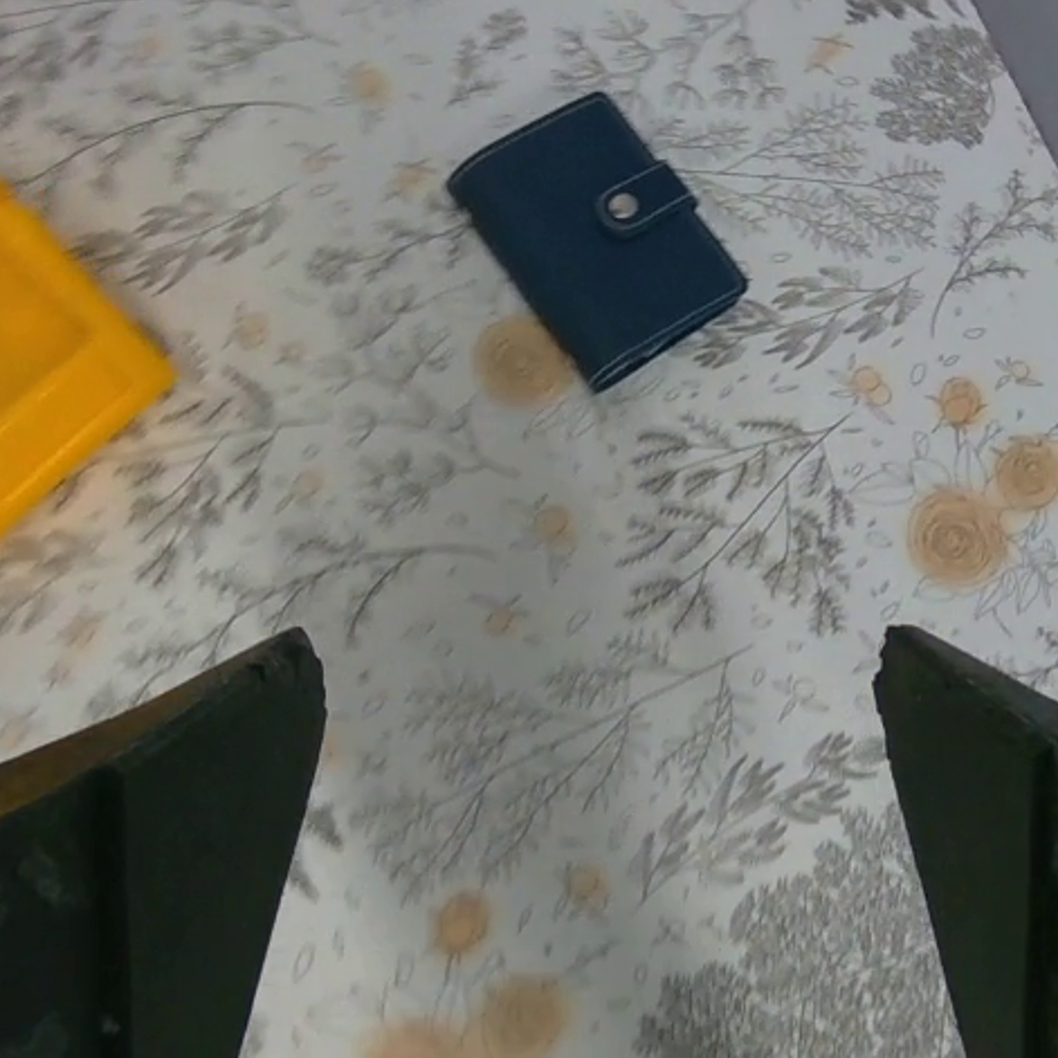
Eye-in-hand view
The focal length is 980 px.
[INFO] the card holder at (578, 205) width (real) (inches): 3.0
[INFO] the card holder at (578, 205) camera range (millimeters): 376
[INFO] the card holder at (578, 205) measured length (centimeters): 10.7
